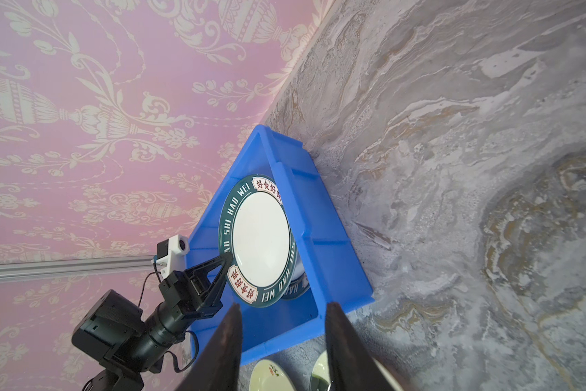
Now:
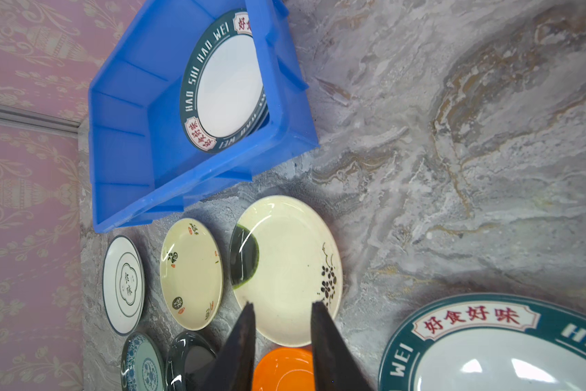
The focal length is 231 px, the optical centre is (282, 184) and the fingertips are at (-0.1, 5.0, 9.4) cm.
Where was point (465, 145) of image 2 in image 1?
[533, 299]
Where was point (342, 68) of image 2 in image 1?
[376, 213]
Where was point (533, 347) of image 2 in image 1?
out of view
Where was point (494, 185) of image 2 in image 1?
out of view
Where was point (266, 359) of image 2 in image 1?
out of view
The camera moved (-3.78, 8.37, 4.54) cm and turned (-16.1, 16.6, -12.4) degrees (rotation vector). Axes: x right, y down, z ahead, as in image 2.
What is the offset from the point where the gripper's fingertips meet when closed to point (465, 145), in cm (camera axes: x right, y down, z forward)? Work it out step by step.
Match in image 1: (533, 299)
Lens distortion: small, but non-square pixels can throw off triangulation
Depth by eye: about 18.6 cm
Right of the camera: about 14.7 cm
Down from the camera: about -2.9 cm
From the fingertips = (right, down, depth) - fingertips = (14.7, -2.9, 18.6) - (-0.1, 5.0, 9.4) = (14.8, -7.9, 9.2) cm
Would the fingertips close on that exact spot? no
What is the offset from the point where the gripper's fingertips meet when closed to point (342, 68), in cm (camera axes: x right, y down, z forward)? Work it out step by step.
Match in image 1: (376, 213)
Lens distortion: small, but non-square pixels can throw off triangulation
Depth by eye: about 24.8 cm
Right of the camera: about 6.5 cm
Down from the camera: about -11.6 cm
From the fingertips = (right, down, depth) - fingertips = (6.5, -11.6, 24.8) - (-0.1, 5.0, 9.4) = (6.6, -16.6, 15.4) cm
Would the fingertips close on that exact spot? no
